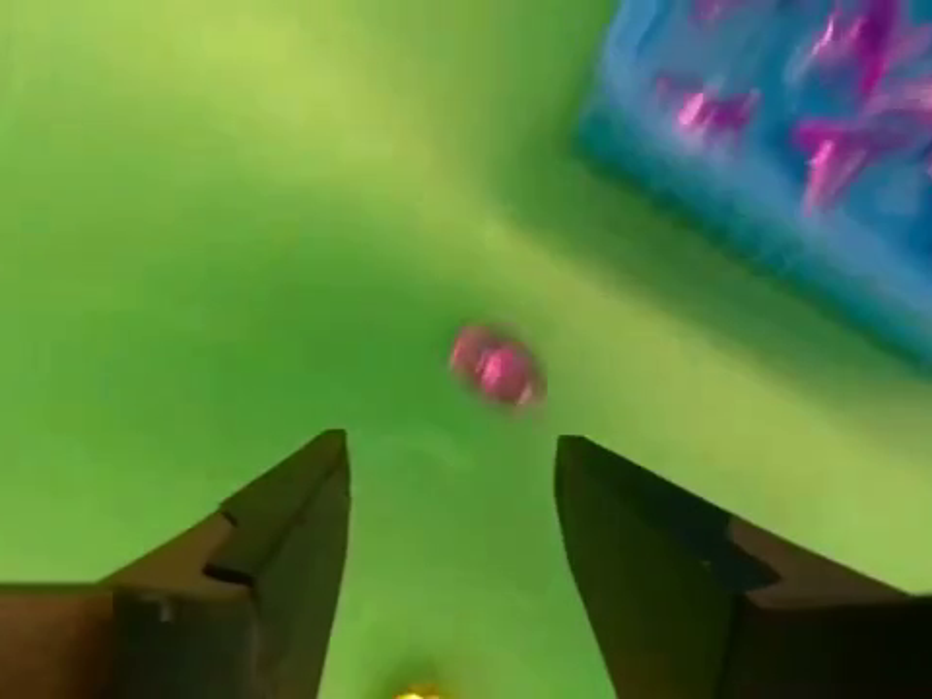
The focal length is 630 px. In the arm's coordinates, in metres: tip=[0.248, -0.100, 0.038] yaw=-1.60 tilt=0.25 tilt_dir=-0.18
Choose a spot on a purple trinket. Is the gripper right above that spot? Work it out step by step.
Purple trinket: at (496, 366)
Going straight down, the gripper lands at: (445, 426)
Offset right in the image ≈ 0.011 m
Offset up in the image ≈ 0.013 m
Image right, in the arm's axes = (cos(yaw), sin(yaw)) = (cos(-1.60), sin(-1.60)) = (-0.029, -1.000)
Image up, in the arm's axes = (-sin(yaw), cos(yaw)) = (1.000, -0.029)
Move = offset right × image right + offset up × image up = 0.011 × (-0.029, -1.000) + 0.013 × (1.000, -0.029) = (0.013, -0.011) m
Goal = tip + move = (0.248, -0.100) + (0.013, -0.011) = (0.261, -0.111) m
Length of the move = √(0.013² + (-0.011)²) = 0.017 m
Lined up (within 0.02 m)? 0.017 < 0.02, so yes
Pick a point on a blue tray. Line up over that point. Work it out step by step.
Blue tray: at (822, 134)
Going straight down, the gripper lands at: (445, 426)
Offset right in the image ≈ 0.075 m
Offset up in the image ≈ 0.060 m
Image right, in the arm's axes = (cos(yaw), sin(yaw)) = (cos(-1.60), sin(-1.60)) = (-0.029, -1.000)
Image up, in the arm's axes = (-sin(yaw), cos(yaw)) = (1.000, -0.029)
Move = offset right × image right + offset up × image up = 0.075 × (-0.029, -1.000) + 0.060 × (1.000, -0.029) = (0.058, -0.077) m
Goal = tip + move = (0.248, -0.100) + (0.058, -0.077) = (0.306, -0.177) m
Length of the move = √(0.058² + (-0.077)²) = 0.096 m
Lined up before moving (within 0.02 m)? 0.096 ≥ 0.02, so no
